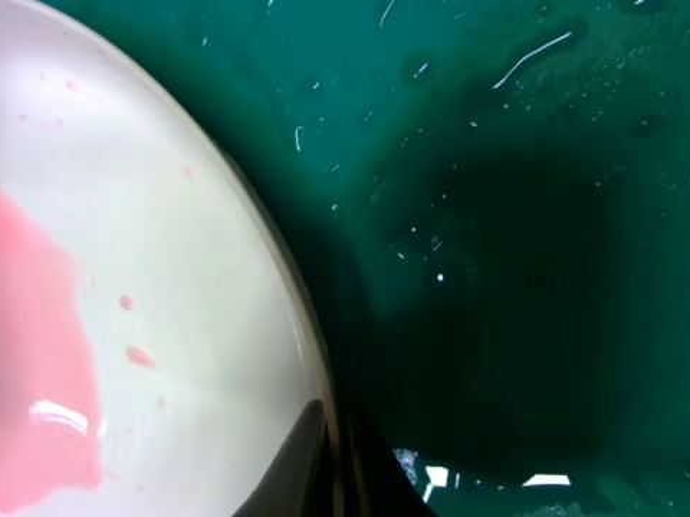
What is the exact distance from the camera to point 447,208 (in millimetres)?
87

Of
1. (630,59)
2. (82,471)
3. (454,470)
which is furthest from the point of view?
(82,471)

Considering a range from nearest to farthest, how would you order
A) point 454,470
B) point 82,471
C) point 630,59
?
1. point 630,59
2. point 454,470
3. point 82,471

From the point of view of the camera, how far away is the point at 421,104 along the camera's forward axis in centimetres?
8.5

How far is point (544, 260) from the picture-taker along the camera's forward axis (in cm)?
8.3

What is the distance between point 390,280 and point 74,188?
3.14 inches

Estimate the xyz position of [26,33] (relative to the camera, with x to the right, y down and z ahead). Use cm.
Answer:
(-7.5, -5.3, 10.7)

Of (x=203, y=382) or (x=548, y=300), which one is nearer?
(x=548, y=300)

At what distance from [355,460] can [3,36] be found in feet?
0.41

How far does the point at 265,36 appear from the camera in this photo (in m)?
0.09

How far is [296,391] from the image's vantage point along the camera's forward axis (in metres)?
0.10

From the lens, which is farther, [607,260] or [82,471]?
[82,471]

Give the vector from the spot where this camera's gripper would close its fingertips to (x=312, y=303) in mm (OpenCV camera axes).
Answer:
(-5, -25, 3)

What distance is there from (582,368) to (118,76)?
0.11 meters

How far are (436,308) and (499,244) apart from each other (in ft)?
0.06

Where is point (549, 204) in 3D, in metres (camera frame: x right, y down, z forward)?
(0.035, -0.009, 0.081)

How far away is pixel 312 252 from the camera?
9.6 centimetres

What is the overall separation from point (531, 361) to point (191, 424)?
80 millimetres

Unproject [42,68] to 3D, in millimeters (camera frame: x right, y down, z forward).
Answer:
(-72, -45, 108)

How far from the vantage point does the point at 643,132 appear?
7.5 centimetres

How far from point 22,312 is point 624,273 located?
14.2 centimetres

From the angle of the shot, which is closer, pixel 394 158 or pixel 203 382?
pixel 394 158

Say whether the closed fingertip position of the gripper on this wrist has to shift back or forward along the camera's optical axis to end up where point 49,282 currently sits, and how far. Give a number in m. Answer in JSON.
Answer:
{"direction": "forward", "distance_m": 0.024}

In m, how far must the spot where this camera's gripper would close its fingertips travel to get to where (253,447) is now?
0.03

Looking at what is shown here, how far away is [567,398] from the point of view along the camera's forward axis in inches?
3.39

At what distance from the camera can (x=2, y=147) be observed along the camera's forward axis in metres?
0.12

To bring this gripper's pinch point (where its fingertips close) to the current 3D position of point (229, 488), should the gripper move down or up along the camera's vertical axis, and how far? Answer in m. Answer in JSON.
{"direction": "down", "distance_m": 0.022}
